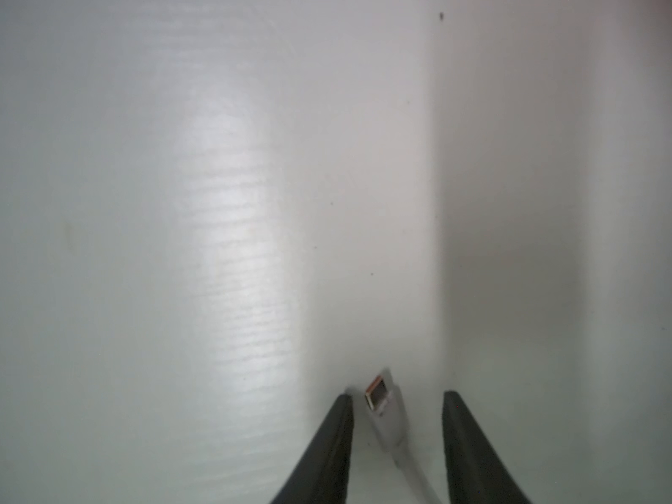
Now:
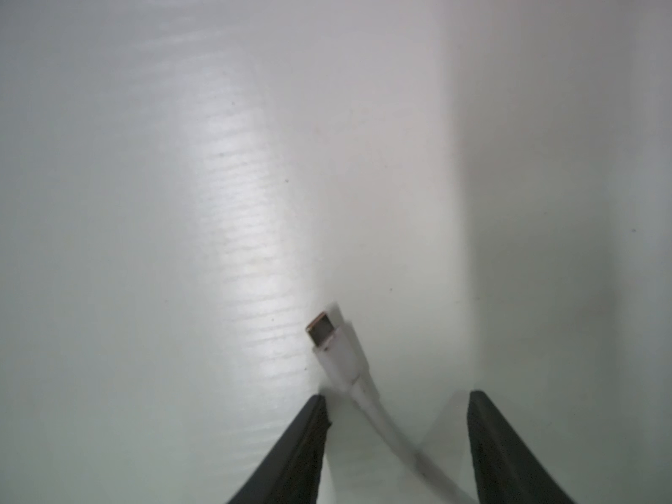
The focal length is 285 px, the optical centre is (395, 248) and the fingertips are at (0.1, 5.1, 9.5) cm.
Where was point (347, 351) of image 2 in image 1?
[396, 414]
